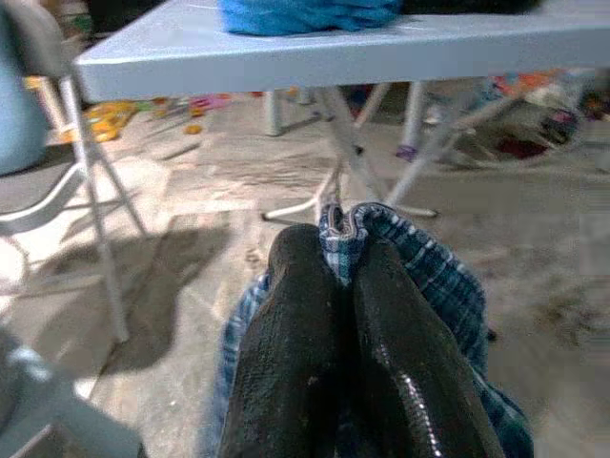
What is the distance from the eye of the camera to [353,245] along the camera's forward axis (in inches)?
3.05

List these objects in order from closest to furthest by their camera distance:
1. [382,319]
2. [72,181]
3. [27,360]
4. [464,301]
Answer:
[382,319] → [464,301] → [27,360] → [72,181]

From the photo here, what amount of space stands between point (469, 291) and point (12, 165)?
1.067 m

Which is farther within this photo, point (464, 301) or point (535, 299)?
point (535, 299)

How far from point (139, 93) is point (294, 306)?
17.26 inches

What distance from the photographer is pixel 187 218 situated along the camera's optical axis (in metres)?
1.420

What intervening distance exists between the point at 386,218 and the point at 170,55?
39.0cm

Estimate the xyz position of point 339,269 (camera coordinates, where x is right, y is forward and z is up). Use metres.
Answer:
(0.006, 0.077, -0.009)

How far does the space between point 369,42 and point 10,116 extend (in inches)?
33.78

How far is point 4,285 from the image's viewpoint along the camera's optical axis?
3.910ft

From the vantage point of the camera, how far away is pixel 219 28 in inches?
19.18

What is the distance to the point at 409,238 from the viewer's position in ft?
0.344

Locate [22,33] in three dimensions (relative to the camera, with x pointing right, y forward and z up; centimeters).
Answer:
(-65.1, 88.2, 43.9)

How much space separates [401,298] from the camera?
0.220ft

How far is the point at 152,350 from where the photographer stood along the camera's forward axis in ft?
3.258

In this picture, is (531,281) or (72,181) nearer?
(72,181)

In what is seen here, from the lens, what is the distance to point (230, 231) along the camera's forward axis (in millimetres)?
1351

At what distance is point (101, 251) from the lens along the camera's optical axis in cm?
97.2

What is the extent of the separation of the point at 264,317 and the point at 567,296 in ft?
4.109

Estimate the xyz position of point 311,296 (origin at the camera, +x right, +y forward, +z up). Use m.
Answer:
(0.001, 0.067, -0.012)

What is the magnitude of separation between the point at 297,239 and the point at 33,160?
3.460 ft

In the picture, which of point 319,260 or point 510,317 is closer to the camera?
point 319,260

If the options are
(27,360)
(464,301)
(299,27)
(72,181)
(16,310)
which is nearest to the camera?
(464,301)
